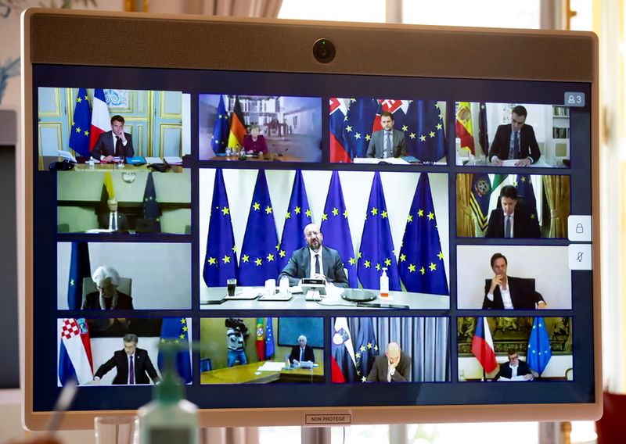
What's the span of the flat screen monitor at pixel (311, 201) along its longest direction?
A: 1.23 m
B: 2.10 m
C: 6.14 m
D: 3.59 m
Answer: A: 1.23 m
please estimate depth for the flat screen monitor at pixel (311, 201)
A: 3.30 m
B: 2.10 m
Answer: B: 2.10 m
